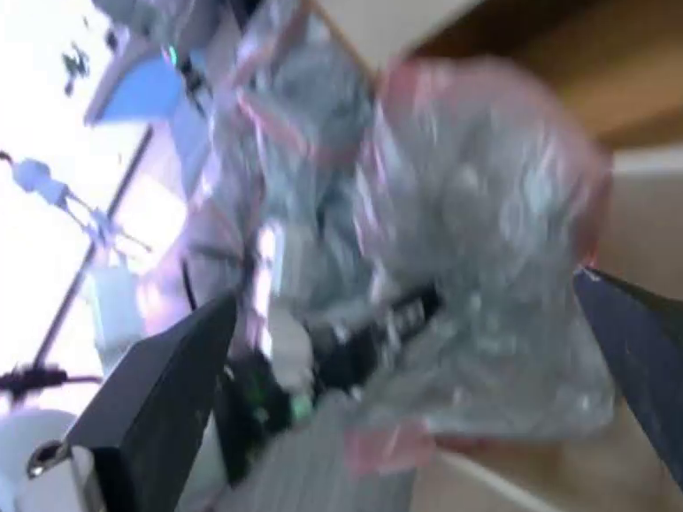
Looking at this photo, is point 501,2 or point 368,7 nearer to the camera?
point 368,7

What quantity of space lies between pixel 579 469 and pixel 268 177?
28.22 inches

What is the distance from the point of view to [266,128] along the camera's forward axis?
2.937 ft

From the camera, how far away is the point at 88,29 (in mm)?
4007

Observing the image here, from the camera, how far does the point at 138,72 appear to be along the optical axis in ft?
13.104

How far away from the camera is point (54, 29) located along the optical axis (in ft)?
12.660

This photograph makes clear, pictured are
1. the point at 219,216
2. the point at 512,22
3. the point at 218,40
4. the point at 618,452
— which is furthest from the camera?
the point at 218,40

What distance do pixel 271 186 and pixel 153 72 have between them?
11.817ft

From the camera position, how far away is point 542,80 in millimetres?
638

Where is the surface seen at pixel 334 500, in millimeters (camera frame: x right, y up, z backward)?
(-9, -303, -718)

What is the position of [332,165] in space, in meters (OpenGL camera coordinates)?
(-0.015, 0.130, -0.831)

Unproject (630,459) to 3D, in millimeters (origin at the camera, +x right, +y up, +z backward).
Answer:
(303, -160, -428)

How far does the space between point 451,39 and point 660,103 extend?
1.121 feet

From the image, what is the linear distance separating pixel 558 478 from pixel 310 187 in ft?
1.898

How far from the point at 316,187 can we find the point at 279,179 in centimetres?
11.2

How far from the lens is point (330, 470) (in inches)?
29.71

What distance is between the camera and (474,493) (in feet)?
1.778

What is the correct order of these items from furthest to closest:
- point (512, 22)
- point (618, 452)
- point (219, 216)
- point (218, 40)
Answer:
1. point (218, 40)
2. point (219, 216)
3. point (512, 22)
4. point (618, 452)

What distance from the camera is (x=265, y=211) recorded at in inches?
38.31

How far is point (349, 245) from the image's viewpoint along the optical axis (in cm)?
80.4

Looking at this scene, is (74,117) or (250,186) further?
(74,117)

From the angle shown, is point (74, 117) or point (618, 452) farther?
point (74, 117)

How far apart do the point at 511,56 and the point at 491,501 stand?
534mm
